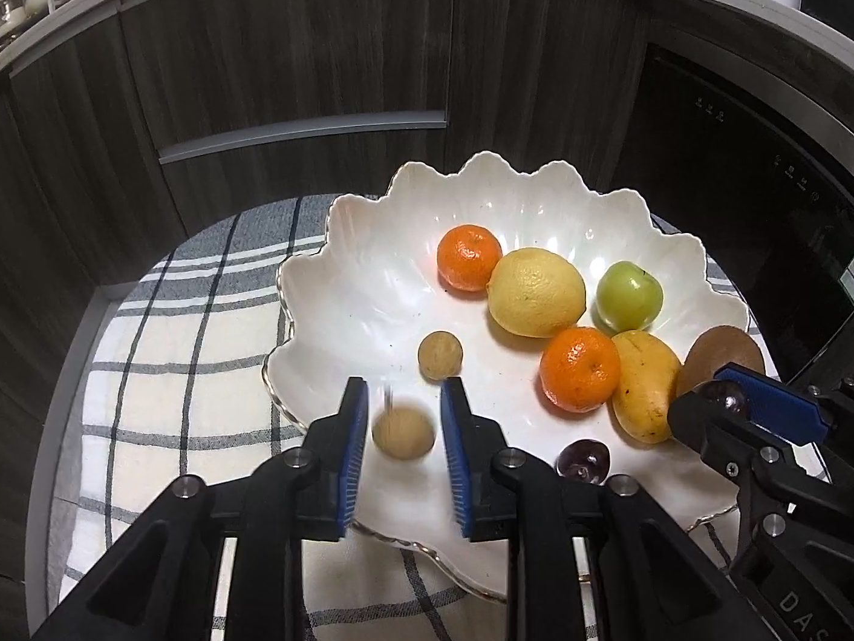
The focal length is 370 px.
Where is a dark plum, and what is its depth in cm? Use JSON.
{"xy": [582, 461], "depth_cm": 15.6}
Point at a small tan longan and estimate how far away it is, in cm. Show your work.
Location: (440, 356)
Edge pixels: (440, 330), (440, 382)
Size in pixels = 382 - 330 = 52 px
True size ≈ 2.9 cm
Depth = focal length × true size / size in pixels = 370 × 2.9 / 52 = 20.6 cm
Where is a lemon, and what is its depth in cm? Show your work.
Location: (536, 293)
Edge pixels: (536, 247), (536, 338)
Size in pixels = 338 - 247 = 91 px
True size ≈ 5.3 cm
Depth = focal length × true size / size in pixels = 370 × 5.3 / 91 = 21.5 cm
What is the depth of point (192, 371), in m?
0.221
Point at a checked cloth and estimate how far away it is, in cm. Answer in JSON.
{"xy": [179, 343], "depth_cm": 23.6}
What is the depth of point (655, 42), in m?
0.470
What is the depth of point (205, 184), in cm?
67.7
